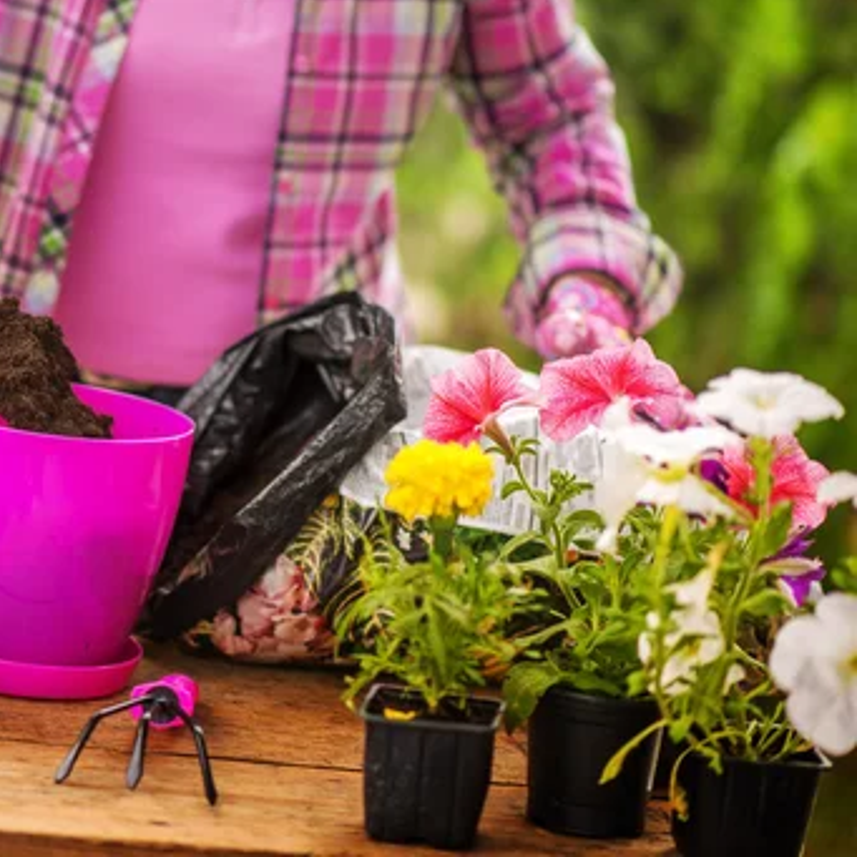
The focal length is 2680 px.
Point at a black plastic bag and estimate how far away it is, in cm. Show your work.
Pixel: (272, 448)
Edges: (154, 637), (368, 302)
Size in the image = sqrt((368 - 154)^2 + (637 - 302)^2) = 398 px
True size ≈ 27.3 cm
Distance = focal length * true size / size in the image = 2680 * 27.3 / 398 = 183.8 cm
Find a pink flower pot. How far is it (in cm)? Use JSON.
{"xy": [36, 526], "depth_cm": 165.3}
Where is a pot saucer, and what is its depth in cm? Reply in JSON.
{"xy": [23, 672], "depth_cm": 168.3}
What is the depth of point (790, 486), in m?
1.564
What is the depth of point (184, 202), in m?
2.206
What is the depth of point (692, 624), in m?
1.460
